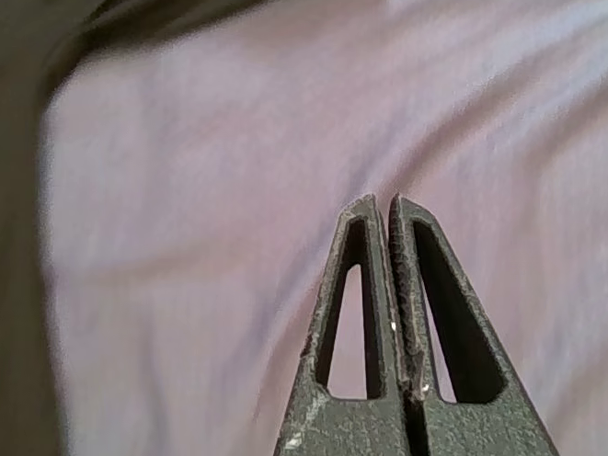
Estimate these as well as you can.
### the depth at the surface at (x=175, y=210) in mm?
Roughly 266 millimeters.

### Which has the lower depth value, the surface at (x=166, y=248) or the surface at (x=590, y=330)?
The nearer one is the surface at (x=590, y=330).

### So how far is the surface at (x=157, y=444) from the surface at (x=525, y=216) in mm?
It's about 183 millimeters.

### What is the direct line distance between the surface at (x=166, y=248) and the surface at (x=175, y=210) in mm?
I get 18 millimeters.

